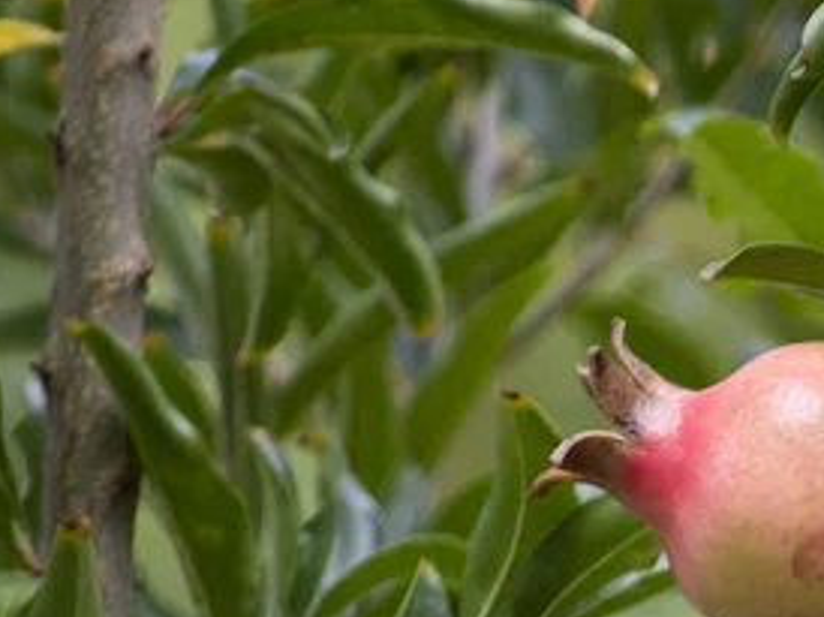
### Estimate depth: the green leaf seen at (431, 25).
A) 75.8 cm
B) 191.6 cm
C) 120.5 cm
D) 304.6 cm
A

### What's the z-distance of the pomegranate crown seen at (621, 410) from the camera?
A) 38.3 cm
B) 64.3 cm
B

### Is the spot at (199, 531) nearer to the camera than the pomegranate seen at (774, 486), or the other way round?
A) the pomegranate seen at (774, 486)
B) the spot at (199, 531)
A

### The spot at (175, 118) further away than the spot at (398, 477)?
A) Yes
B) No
B

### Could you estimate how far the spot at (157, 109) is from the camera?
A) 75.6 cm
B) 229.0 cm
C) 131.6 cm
A

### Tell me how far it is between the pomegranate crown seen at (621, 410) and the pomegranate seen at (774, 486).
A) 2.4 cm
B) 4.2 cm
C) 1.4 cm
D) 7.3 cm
B

